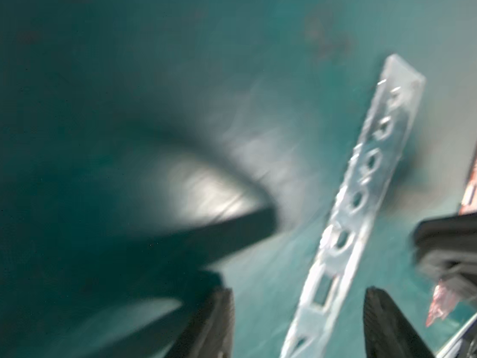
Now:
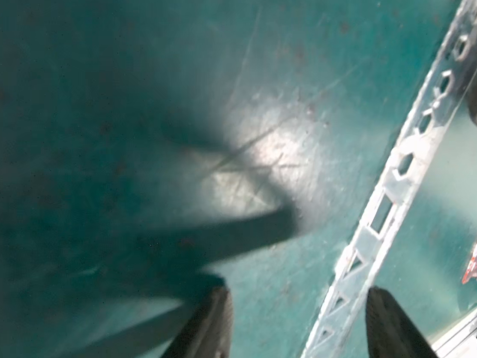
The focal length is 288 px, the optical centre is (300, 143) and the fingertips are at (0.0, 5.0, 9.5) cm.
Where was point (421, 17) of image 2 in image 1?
[337, 112]
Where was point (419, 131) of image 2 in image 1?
[352, 206]
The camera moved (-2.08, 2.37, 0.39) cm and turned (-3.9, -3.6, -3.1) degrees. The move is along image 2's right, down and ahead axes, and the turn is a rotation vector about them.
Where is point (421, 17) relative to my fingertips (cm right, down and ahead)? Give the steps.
Same point in image 1: (337, 112)
Lens distortion: small
Without the rotation = (337, 112) rotated by (3.9, 3.6, 3.1) degrees = (358, 94)
Disparity in y = 94 - 17 = 77 px
Pixels from centre = 94 - 143 = -49 px
Depth = (focal length × move down - pixels from centre × move ahead) / disparity = (288 × 2.37 - (-49) × 0.39) / 77 = (682.56 - (-19.11)) / 77 = 701.67 / 77 = 9.1 cm
Right of the camera ≈ 3.8 cm
Down from the camera ≈ -3.7 cm
From the fingertips = (right, down, depth) - fingertips = (3.8, -3.7, 9.1) - (0.0, 5.0, 9.5) = (3.8, -8.7, -0.4) cm
Would closing now pinch that exact spot? no
